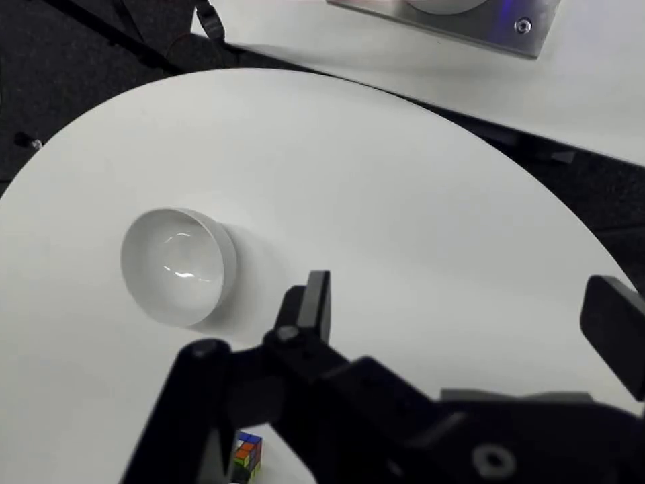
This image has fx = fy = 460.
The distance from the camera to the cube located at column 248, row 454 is 65cm.
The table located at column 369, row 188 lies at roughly 57cm from the camera.
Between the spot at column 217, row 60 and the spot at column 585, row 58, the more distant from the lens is the spot at column 217, row 60.
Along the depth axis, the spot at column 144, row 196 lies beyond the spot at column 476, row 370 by 12cm.
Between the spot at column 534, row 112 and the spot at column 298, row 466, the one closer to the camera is the spot at column 534, row 112.
